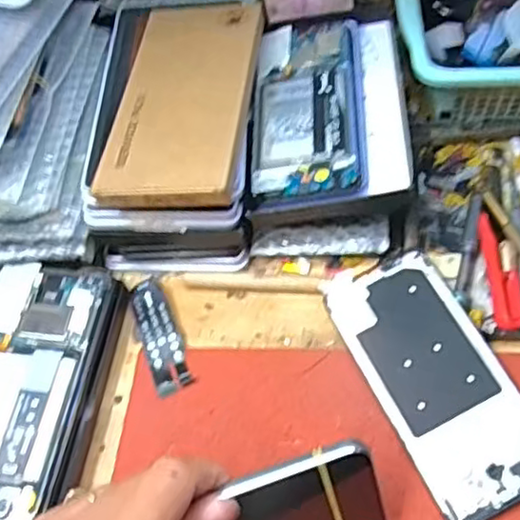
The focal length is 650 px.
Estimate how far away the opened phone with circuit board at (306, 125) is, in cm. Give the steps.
Edge pixels: (300, 25), (307, 201)
True size ~ 12.0 cm
Apparent size = sqrt((307 - 300)**2 + (201 - 25)**2) = 176 px
Depth = focal length * true size / apparent size = 650 * 12.0 / 176 = 44.3 cm
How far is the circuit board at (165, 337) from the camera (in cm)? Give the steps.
Edge pixels: (140, 282), (179, 391)
True size ~ 7.6 cm
Apparent size = sqrt((179 - 140)**2 + (391 - 282)**2) = 116 px
Depth = focal length * true size / apparent size = 650 * 7.6 / 116 = 42.6 cm
